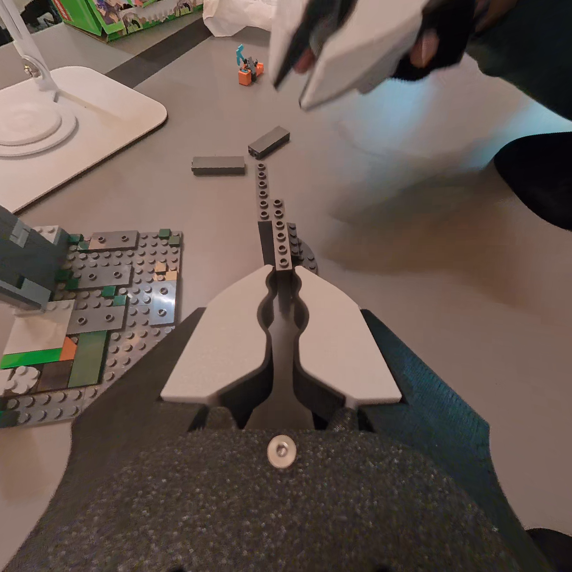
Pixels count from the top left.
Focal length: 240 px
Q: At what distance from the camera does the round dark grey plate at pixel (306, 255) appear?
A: approx. 19.2cm
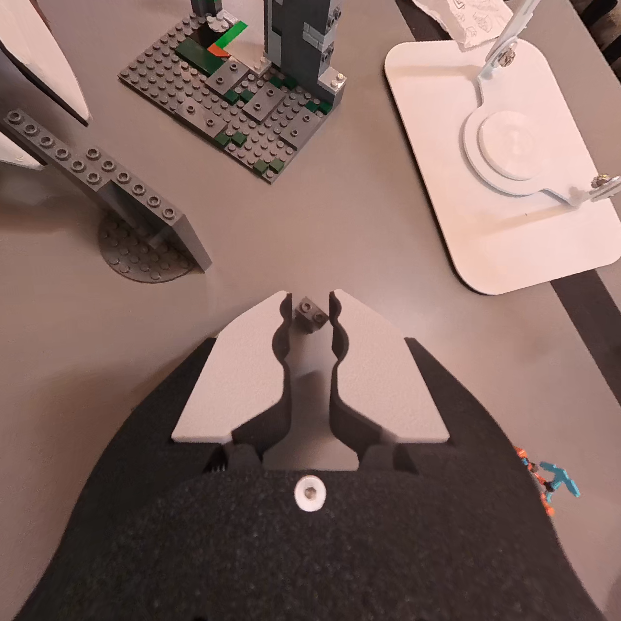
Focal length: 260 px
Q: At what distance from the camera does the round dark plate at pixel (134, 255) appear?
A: approx. 16.1cm
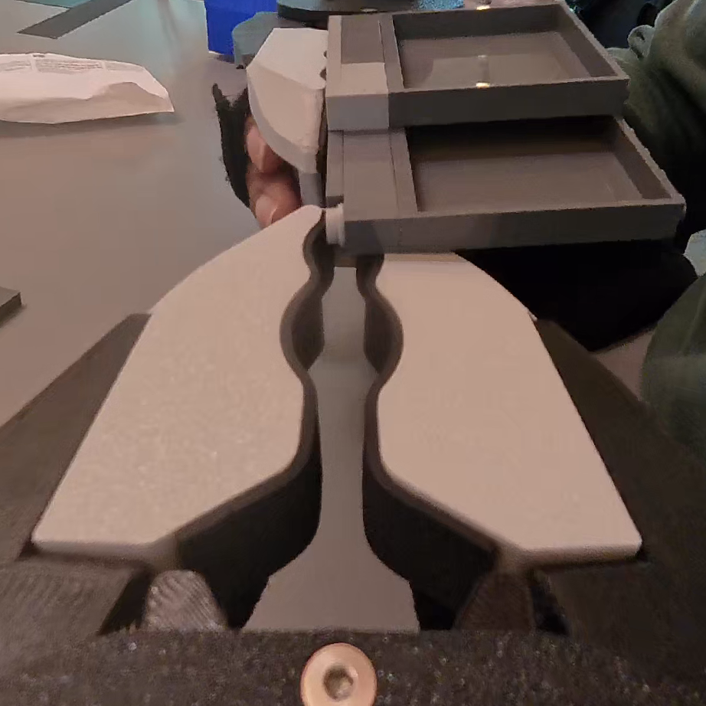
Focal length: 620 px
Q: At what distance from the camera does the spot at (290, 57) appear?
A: approx. 17.0cm
